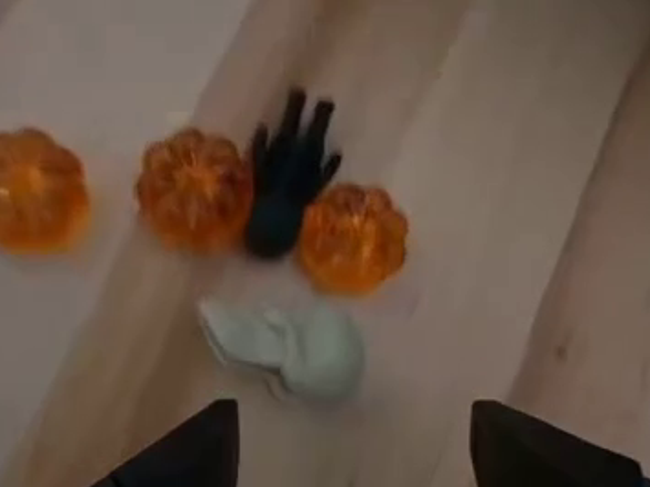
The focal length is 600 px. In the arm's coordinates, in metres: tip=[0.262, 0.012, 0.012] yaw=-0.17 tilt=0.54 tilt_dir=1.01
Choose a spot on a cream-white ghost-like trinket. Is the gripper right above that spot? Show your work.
Cream-white ghost-like trinket: at (301, 345)
Going straight down, the gripper lands at: (338, 430)
Gap right in the image ~ -0.009 m
Gap up in the image ~ 0.018 m
Image right, in the arm's axes = (cos(yaw), sin(yaw)) = (cos(-0.17), sin(-0.17)) = (0.986, -0.169)
Image up, in the arm's axes = (-sin(yaw), cos(yaw)) = (0.169, 0.986)
Move = gap right * image right + gap up * image up = -0.009 * (0.986, -0.169) + 0.018 * (0.169, 0.986) = (-0.006, 0.019) m
Target = tip + move = (0.262, 0.012) + (-0.006, 0.019) = (0.256, 0.031) m
Distance to move = sqrt((-0.006)**2 + 0.019**2) = 0.01992 m
Lined up (within 0.02 m)? 0.01992 < 0.02, so yes
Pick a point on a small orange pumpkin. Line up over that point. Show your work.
Small orange pumpkin: at (354, 233)
Going straight down, the gripper lands at: (338, 430)
Gap right in the image ~ 0.000 m
Gap up in the image ~ 0.041 m
Image right, in the arm's axes = (cos(yaw), sin(yaw)) = (cos(-0.17), sin(-0.17)) = (0.986, -0.169)
Image up, in the arm's axes = (-sin(yaw), cos(yaw)) = (0.169, 0.986)
Move = gap right * image right + gap up * image up = 0.000 * (0.986, -0.169) + 0.041 * (0.169, 0.986) = (0.007, 0.040) m
Target = tip + move = (0.262, 0.012) + (0.007, 0.040) = (0.269, 0.052) m
Distance to move = sqrt(0.007**2 + 0.040**2) = 0.041 m
Already lined up (within 0.02 m)? 0.041 >= 0.02, so no
